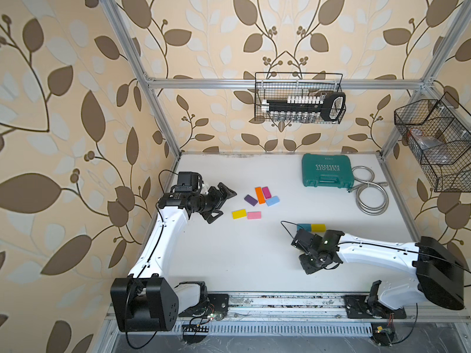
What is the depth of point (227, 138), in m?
1.197
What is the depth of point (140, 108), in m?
0.947
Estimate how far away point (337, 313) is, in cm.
73.5
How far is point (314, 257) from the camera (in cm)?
66.8
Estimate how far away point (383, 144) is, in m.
1.213
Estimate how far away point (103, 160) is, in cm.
72.4
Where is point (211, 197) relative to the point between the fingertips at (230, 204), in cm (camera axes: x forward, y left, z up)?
-9.1, 4.5, 3.4
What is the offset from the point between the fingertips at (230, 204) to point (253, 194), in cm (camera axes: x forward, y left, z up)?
24.8, -7.3, 1.5
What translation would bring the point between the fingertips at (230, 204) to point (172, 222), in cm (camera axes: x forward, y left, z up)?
-30.0, 8.2, -0.3
